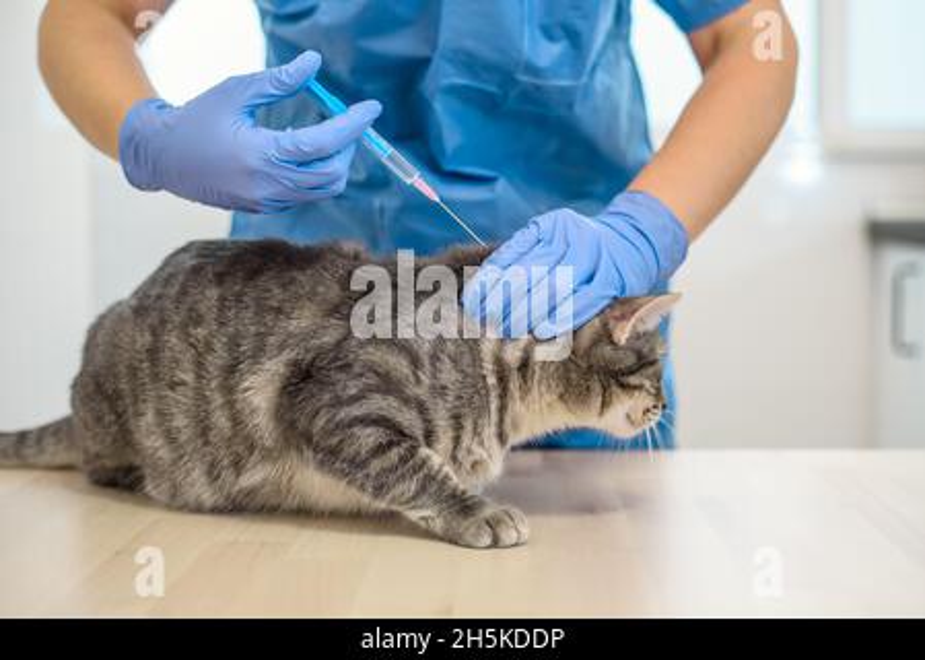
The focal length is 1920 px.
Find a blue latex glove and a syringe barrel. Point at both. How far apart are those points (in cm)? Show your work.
Blue latex glove: pixel (240, 145), depth ≈ 127.5 cm
Syringe barrel: pixel (390, 155), depth ≈ 133.6 cm
Offset across the image ≈ 9.8 cm
Depth offset = 133.6 - 127.5 = 6.1 cm
Straight-line distance = √(offset across the image² + depth offset²) = √(9.8² + 6.1²) = 11.5 cm
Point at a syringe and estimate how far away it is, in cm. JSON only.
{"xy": [390, 157], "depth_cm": 133.8}
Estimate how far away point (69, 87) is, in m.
1.423
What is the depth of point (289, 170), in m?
1.282
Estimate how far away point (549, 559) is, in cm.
117.9
